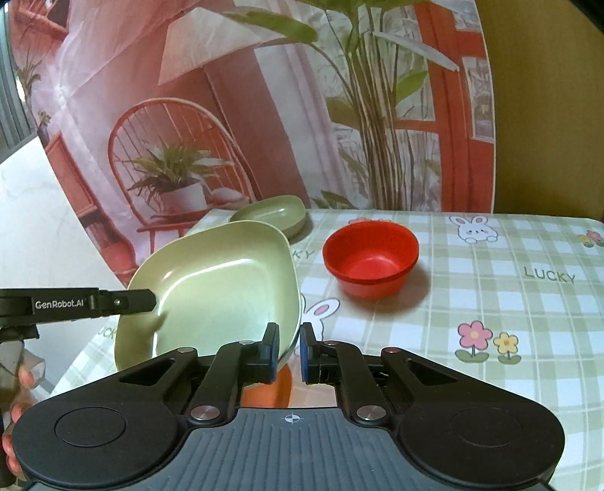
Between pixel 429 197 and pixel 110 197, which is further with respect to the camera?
pixel 110 197

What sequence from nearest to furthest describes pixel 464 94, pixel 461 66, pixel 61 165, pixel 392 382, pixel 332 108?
pixel 392 382 → pixel 461 66 → pixel 464 94 → pixel 332 108 → pixel 61 165

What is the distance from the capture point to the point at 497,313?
0.265 metres

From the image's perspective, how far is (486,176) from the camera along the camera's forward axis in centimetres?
40.6

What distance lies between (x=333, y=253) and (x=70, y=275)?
1167mm

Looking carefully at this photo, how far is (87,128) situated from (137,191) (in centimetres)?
25.8

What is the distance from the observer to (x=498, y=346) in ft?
0.767

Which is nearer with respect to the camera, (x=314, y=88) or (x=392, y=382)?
(x=392, y=382)

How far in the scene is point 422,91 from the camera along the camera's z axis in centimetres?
36.8

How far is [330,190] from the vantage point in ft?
1.933

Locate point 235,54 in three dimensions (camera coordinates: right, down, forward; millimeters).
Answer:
(-99, -384, 407)

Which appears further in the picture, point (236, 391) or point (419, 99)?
point (419, 99)

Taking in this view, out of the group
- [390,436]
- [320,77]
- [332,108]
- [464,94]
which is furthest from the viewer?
[332,108]

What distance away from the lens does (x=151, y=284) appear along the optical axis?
0.216 meters

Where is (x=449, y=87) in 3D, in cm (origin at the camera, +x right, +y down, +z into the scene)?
(26.3, -29.1, 34.1)

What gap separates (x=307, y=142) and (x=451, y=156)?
278 millimetres

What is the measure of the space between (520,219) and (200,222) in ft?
2.329

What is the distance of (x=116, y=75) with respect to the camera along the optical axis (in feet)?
1.515

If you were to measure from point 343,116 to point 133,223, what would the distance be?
727 mm

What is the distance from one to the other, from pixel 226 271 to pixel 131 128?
59.6cm

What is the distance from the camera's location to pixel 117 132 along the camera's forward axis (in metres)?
0.580

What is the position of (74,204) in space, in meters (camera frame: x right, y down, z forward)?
(-0.790, -0.215, 0.797)

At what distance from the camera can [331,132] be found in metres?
0.488
